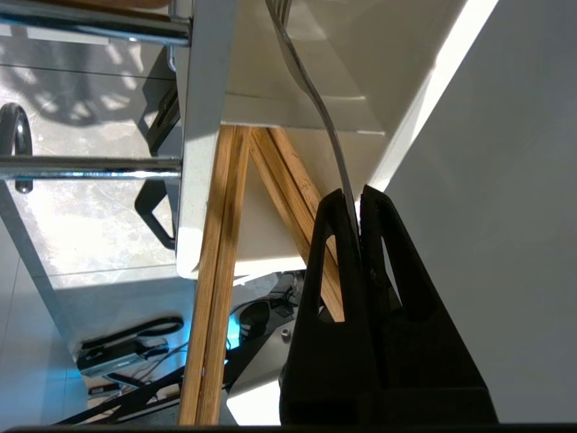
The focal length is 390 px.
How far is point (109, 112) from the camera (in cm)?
75.9
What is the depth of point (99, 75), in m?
0.70
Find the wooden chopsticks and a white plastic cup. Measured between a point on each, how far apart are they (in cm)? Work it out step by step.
Wooden chopsticks: at (220, 240), depth ≈ 17.1 cm
White plastic cup: at (202, 150), depth ≈ 12.4 cm
Gap across the image ≈ 3.1 cm
Depth gap = 17.1 - 12.4 = 4.7 cm
Distance = sqrt(gap across the image^2 + depth gap^2) = sqrt(3.1^2 + 4.7^2) = 5.6 cm
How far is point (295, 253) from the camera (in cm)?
18.9
